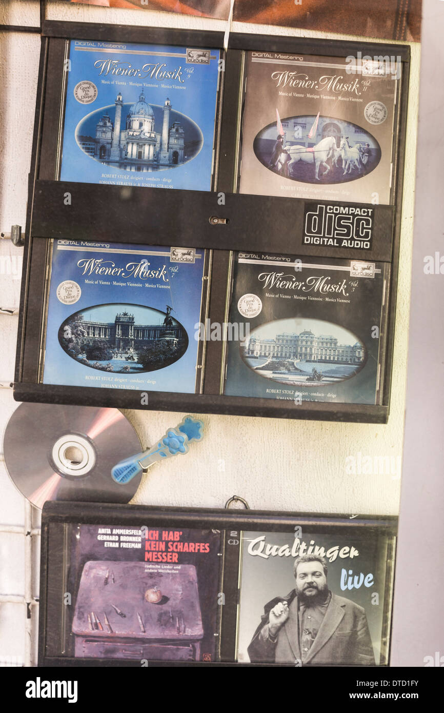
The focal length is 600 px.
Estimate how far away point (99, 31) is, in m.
0.477
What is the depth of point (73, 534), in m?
0.495
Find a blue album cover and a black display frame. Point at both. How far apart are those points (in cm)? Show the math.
Blue album cover: pixel (124, 316), depth ≈ 48.0 cm
Black display frame: pixel (188, 232), depth ≈ 47.7 cm
Gap across the image ≈ 8.4 cm
Depth gap = 48.0 - 47.7 = 0.3 cm
Straight-line distance = sqrt(gap across the image^2 + depth gap^2) = sqrt(8.4^2 + 0.3^2) = 8.4 cm
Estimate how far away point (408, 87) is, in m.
0.480
